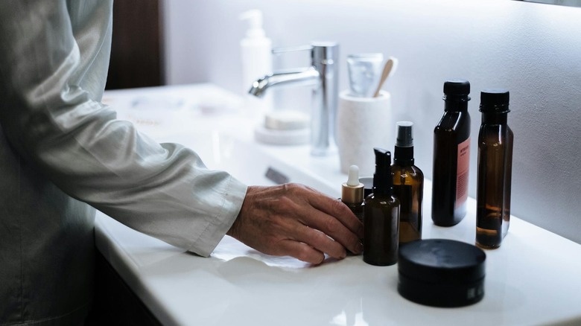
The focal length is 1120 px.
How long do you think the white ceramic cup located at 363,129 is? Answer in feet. 0.3
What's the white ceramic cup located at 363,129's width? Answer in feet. 0.2
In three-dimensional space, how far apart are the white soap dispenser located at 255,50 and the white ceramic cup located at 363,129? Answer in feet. 1.5
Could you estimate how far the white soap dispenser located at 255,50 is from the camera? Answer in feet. 6.2
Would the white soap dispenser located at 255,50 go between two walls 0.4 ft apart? yes
